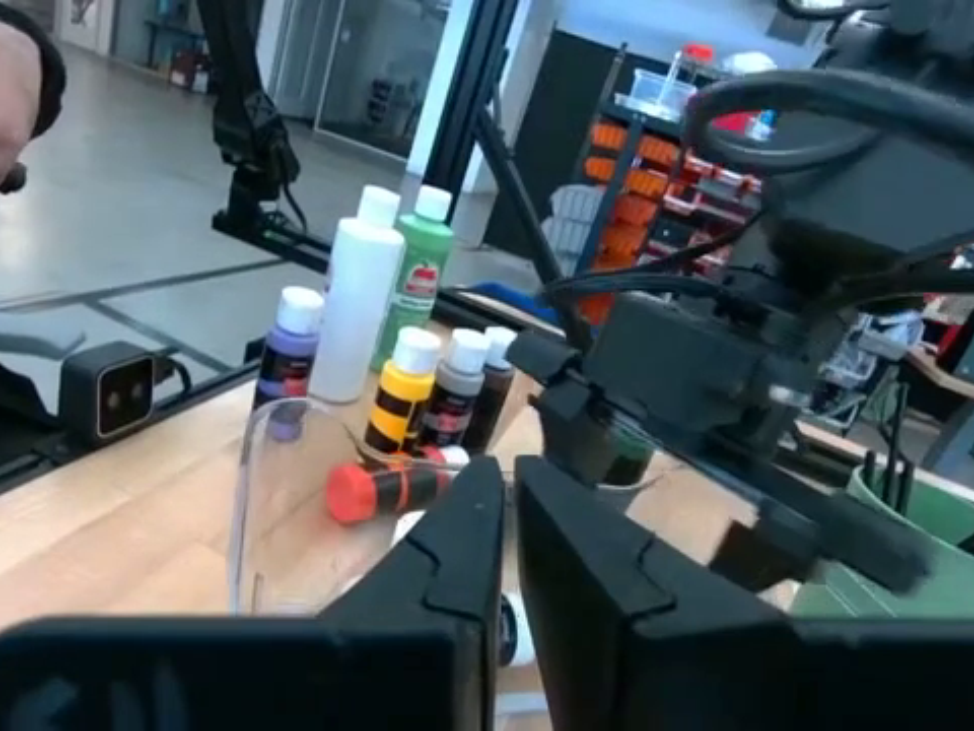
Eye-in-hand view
Suppose the green cup seen at (970,589) moved straight down the image without any sideways drift. Would it end up in the left half of the frame? Answer: No
Tap the white cap seen at (299,315) on its right side, camera view. Does the white cap seen at (299,315) end up closer or farther, relative to the green cup seen at (970,589)? Answer: Farther
If this photo were rotated 180 degrees, would the white cap seen at (299,315) end up left of centre? Answer: No
